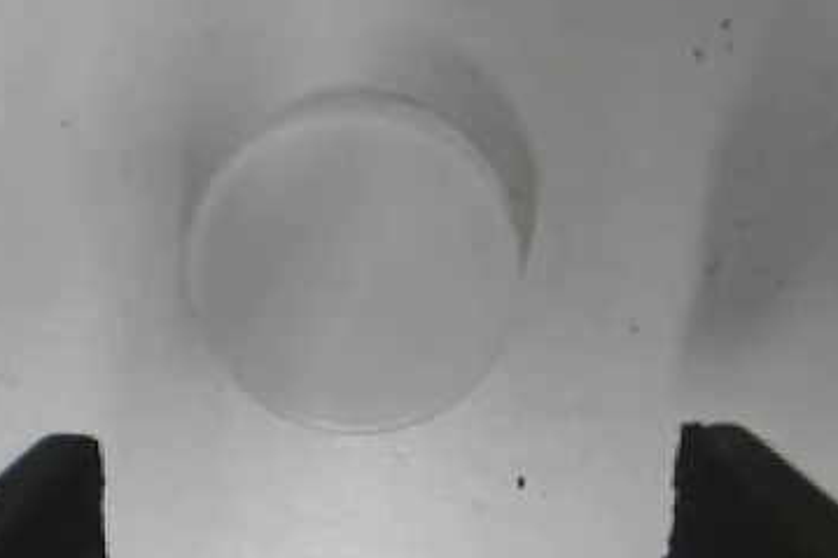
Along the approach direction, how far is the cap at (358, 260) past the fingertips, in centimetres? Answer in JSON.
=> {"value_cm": 2.8}
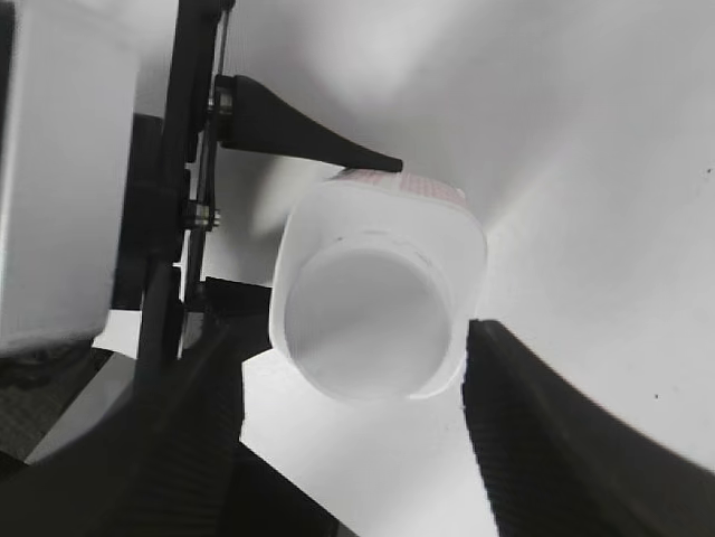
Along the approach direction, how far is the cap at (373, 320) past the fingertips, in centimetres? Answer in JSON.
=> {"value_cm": 0.6}
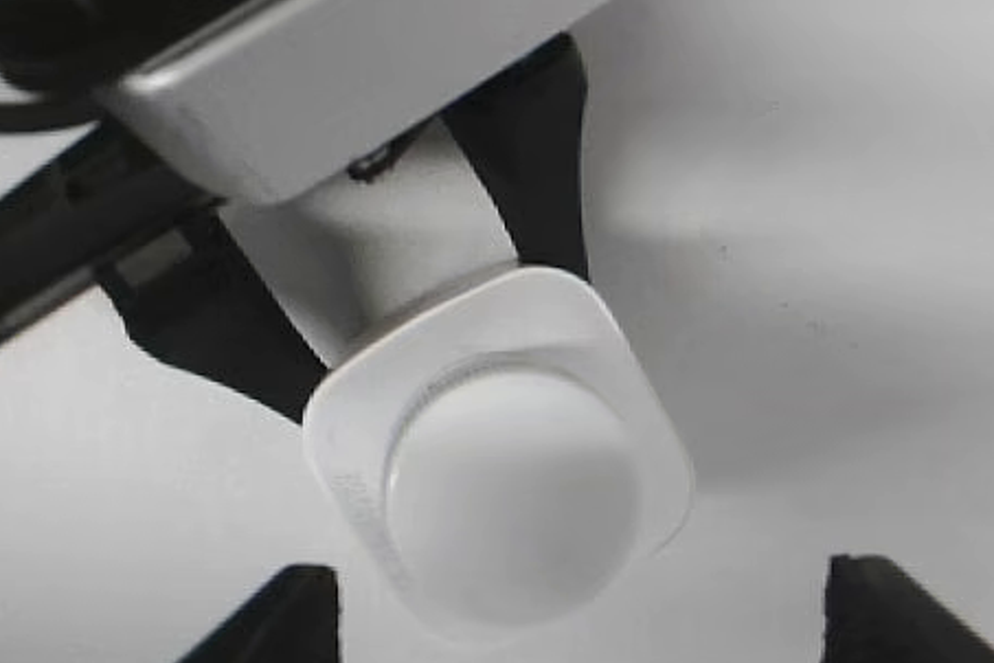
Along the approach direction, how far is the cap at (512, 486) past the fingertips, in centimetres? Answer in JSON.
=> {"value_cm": 4.0}
